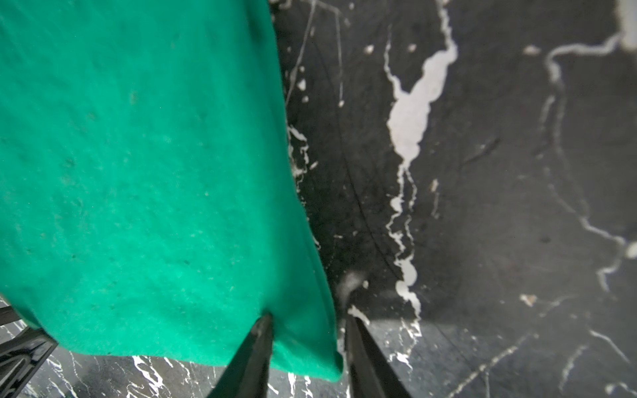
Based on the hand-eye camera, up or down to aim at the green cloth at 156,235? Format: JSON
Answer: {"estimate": "up"}
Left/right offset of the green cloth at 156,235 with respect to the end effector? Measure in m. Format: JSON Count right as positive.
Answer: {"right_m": -0.069}
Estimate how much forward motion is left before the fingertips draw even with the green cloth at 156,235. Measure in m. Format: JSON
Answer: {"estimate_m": 0.020}
